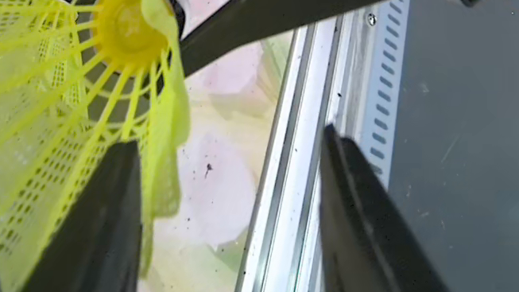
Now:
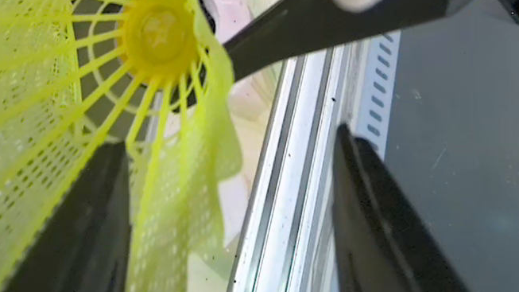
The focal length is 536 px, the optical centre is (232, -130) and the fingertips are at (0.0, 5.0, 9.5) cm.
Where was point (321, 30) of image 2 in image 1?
[275, 16]
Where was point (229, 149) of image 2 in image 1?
[185, 128]
